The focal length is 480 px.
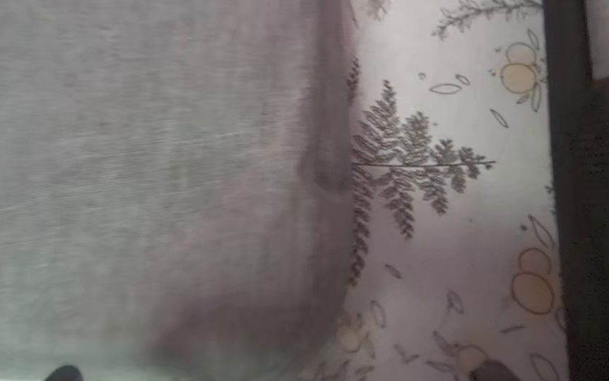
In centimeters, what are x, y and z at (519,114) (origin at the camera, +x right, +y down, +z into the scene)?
(6.4, -2.2, 14.7)

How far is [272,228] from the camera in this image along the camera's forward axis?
118mm

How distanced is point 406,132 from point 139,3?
3.38 inches

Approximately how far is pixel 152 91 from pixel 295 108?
37mm

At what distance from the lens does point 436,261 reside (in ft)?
0.470

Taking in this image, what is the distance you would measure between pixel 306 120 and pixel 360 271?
0.160 ft

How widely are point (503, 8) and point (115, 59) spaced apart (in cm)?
12.0

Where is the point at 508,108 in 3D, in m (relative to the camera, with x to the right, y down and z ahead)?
(0.061, -0.024, 0.148)

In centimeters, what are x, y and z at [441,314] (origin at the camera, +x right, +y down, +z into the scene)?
(3.7, 3.1, 14.1)

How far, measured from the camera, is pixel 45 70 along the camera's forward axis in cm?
12.2

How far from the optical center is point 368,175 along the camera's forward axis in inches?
5.90

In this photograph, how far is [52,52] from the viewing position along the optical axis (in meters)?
0.122

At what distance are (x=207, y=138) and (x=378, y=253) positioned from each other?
0.061 meters

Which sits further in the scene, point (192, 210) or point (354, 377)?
point (354, 377)

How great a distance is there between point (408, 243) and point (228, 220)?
0.185ft

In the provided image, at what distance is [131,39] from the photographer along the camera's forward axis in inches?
4.74

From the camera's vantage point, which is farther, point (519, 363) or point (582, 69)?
point (519, 363)

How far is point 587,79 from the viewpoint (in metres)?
0.108

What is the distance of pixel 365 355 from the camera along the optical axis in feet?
0.470

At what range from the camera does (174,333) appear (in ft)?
0.395

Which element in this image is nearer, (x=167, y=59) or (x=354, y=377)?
(x=167, y=59)
